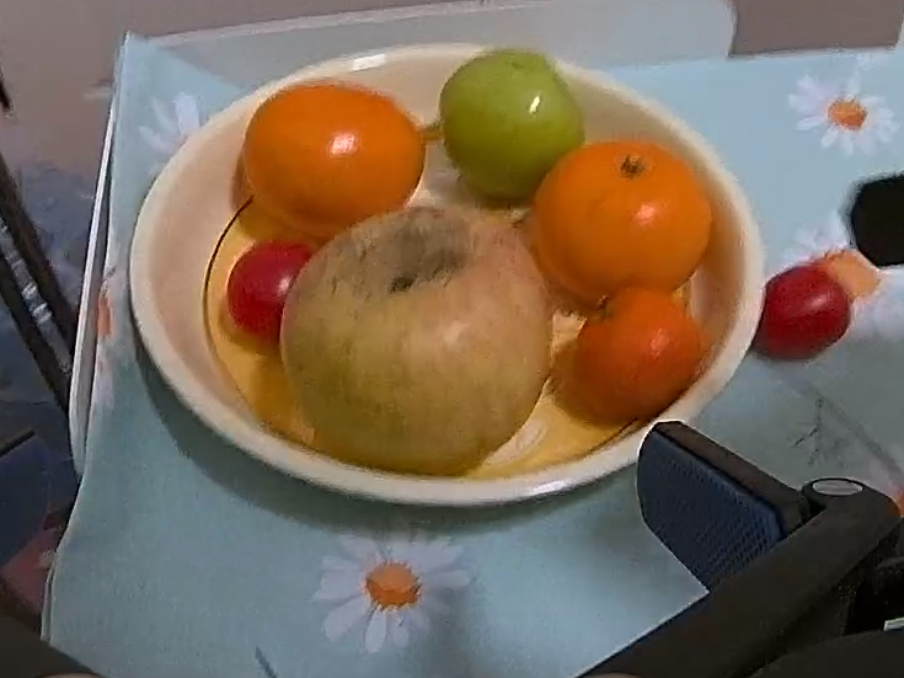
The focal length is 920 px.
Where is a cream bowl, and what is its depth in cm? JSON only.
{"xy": [729, 236], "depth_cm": 27.7}
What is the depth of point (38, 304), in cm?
66.6
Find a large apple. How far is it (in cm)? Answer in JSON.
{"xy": [416, 341], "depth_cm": 21.4}
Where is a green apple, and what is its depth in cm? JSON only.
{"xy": [508, 119], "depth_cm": 30.5}
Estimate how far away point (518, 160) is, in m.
0.308
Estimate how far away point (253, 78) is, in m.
0.378
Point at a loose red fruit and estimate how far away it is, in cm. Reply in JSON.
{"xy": [800, 310], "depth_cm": 26.8}
